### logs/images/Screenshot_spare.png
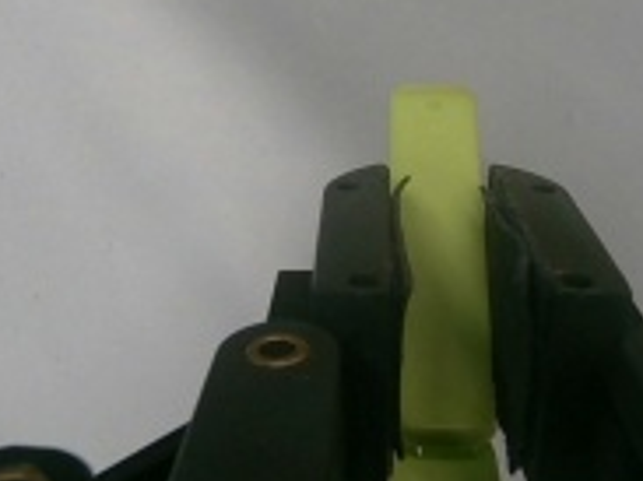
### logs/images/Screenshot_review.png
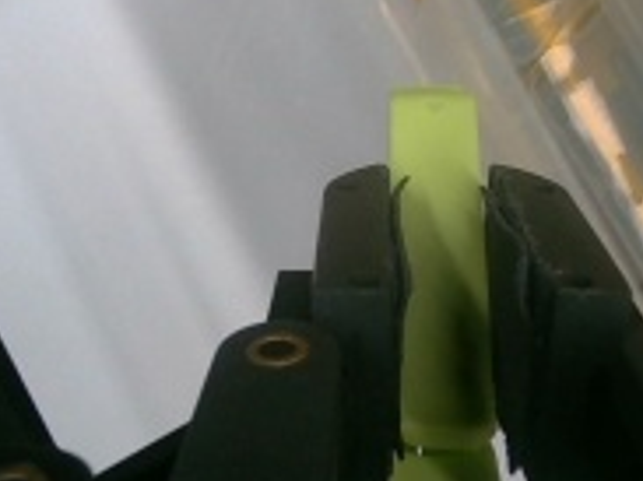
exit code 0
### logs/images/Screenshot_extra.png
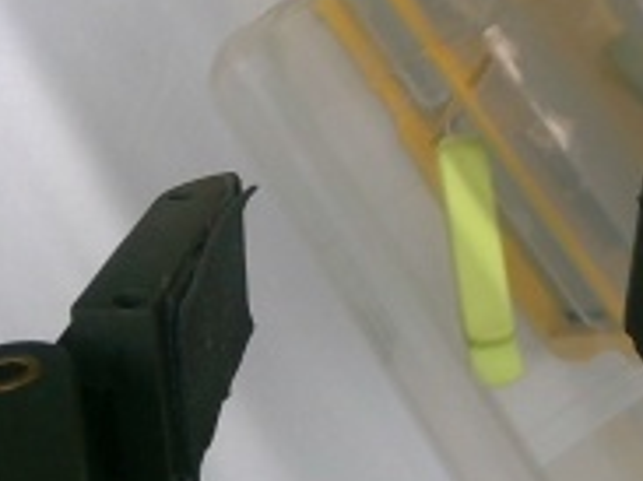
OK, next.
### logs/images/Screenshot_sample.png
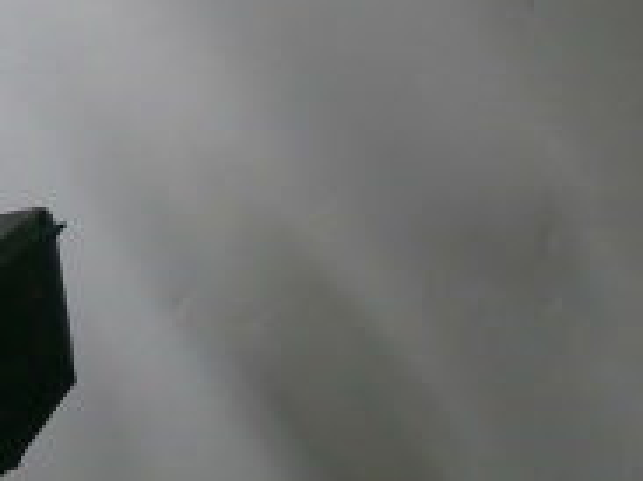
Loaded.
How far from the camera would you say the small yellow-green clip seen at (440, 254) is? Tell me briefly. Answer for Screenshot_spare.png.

Approximately 0.096 m.

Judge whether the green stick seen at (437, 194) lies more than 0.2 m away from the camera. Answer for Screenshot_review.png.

nope

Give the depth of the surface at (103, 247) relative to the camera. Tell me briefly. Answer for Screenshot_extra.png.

About 0.428 m from the camera.

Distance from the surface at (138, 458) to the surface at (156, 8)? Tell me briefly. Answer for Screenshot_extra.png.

I get 0.407 m.

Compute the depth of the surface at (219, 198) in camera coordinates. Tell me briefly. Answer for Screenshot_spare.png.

Maybe 0.155 m.

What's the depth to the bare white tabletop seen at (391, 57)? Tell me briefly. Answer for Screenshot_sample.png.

The camera is 0.133 m from the bare white tabletop seen at (391, 57).

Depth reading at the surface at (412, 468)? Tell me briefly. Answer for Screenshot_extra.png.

0.416 m.

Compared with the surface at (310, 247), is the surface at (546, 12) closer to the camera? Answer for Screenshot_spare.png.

nope

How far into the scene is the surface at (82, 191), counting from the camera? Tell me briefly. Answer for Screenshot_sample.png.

Depth: 0.140 m.

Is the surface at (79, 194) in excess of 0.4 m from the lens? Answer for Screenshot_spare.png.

nope

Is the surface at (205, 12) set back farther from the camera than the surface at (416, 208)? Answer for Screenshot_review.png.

yep

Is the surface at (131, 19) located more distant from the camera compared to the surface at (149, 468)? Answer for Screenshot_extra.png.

yep

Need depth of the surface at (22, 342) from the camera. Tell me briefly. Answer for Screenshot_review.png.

I'd say 0.422 m.

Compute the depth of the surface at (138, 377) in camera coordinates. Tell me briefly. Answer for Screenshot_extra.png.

The camera is 0.075 m from the surface at (138, 377).

